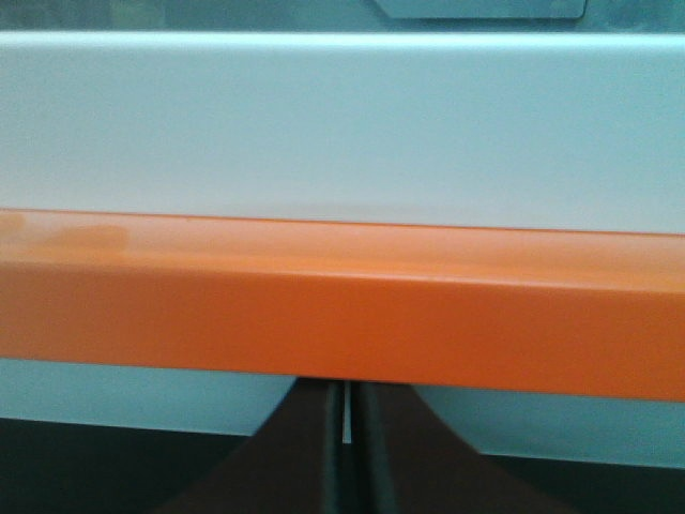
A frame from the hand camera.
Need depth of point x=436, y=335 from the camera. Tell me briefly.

Somewhere near 89 millimeters.

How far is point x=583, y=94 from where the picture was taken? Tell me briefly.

96 millimeters, roughly.

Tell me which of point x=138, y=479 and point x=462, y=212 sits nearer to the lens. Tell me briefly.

Point x=462, y=212, it seems.

